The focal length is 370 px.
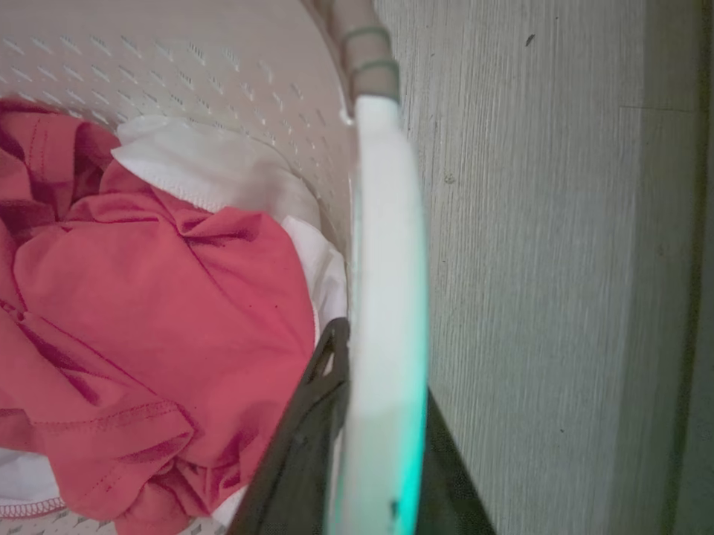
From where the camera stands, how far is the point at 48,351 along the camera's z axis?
0.147 meters

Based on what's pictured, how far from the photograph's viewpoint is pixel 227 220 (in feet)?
0.529

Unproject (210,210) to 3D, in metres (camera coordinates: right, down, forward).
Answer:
(-0.067, -0.026, 0.164)

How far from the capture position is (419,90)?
0.212 meters

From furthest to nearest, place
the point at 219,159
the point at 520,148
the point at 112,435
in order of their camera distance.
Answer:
the point at 520,148, the point at 219,159, the point at 112,435

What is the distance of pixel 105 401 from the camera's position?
0.446 feet

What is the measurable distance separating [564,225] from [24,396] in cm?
27.8

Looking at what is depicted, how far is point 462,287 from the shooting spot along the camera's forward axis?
0.205m

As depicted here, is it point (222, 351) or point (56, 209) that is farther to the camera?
point (56, 209)

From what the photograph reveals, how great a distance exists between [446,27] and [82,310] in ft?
0.787

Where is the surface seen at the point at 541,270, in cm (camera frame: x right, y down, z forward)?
(11.0, 0.1, 21.6)

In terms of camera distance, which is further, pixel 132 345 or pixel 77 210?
pixel 77 210

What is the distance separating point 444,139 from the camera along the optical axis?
0.209 m

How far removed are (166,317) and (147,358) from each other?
0.061ft

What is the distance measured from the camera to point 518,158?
20.9 cm

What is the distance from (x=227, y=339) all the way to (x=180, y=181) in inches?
2.88

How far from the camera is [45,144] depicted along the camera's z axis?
16.3 cm

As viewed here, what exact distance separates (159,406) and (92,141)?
12.7cm

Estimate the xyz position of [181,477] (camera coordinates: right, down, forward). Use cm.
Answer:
(-7.6, 9.1, 15.6)

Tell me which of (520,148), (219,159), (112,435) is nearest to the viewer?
(112,435)

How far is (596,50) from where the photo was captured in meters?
0.223

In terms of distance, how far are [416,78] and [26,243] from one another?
0.713 feet

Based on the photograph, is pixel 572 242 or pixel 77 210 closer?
pixel 77 210
